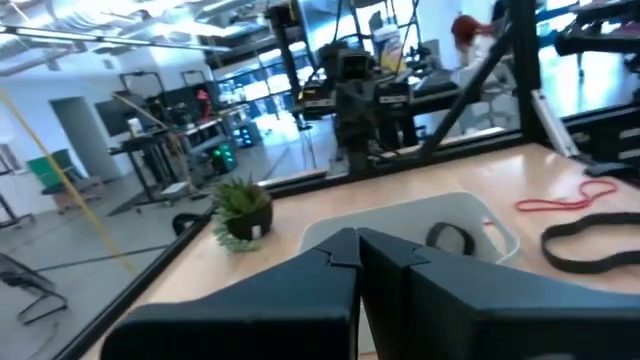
Of the two, pixel 440,129 and pixel 459,214, the one nearest the camera is pixel 459,214.
Along the camera's viewing axis, pixel 537,37 is 59 cm out.
The depth of pixel 380,191 is 65 cm.
Pixel 263,29 has a depth from the camera of 455 cm.
Relative to the camera, pixel 178,177 sits at a depth of 449 cm.
The distance from the camera to pixel 120,65 is 468 cm.
The estimated distance from pixel 178,177 to pixel 380,191 is 438 cm.
